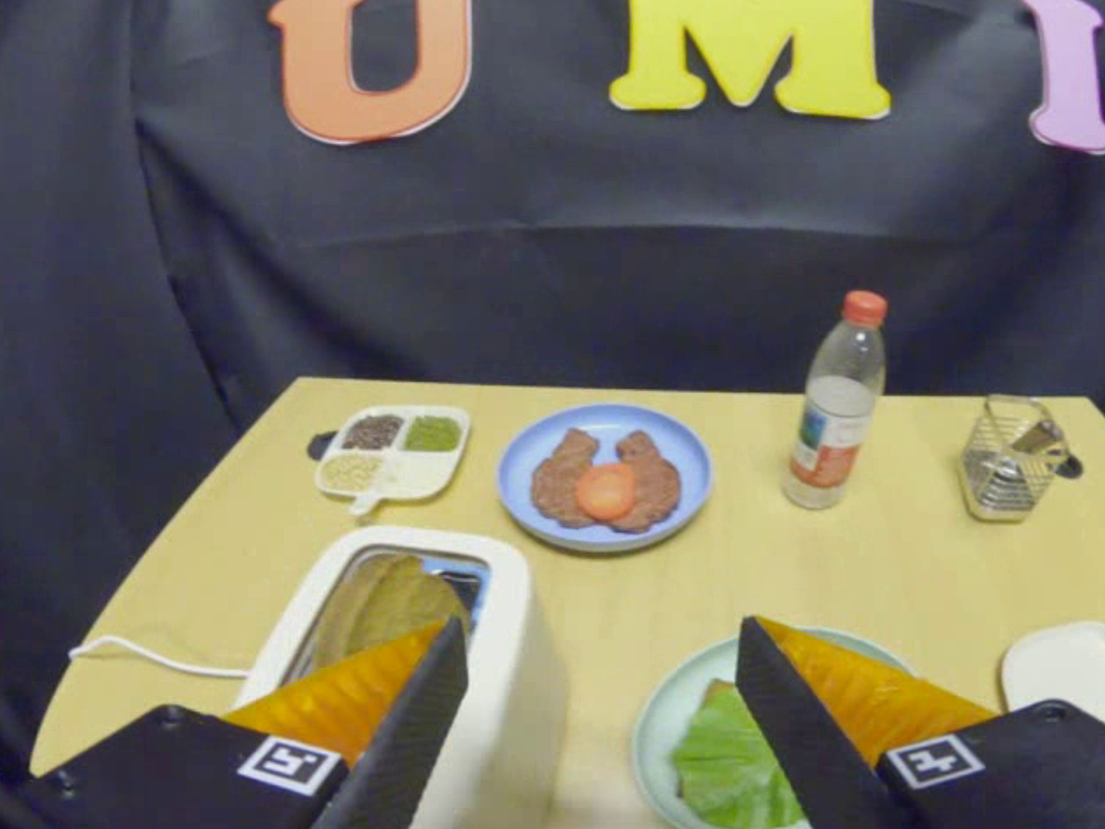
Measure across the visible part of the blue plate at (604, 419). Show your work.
Physical size ~ 20.8 cm
Opposite edges: (499, 478), (711, 478)
Apparent size = 711 - 499 = 212 px
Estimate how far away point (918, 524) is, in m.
0.481
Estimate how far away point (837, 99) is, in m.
0.586
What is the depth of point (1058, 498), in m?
0.476
